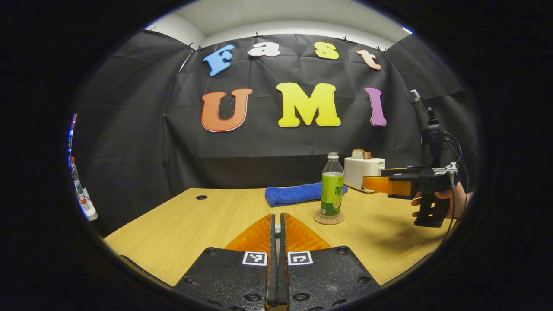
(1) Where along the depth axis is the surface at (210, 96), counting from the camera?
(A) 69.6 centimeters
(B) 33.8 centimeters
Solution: A
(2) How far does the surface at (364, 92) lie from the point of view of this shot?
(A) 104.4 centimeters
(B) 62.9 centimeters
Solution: B
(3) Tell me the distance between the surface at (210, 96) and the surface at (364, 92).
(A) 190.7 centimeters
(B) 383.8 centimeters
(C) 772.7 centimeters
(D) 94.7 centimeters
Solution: D
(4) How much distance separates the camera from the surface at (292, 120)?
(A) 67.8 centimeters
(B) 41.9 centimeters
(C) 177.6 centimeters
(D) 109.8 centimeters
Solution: A
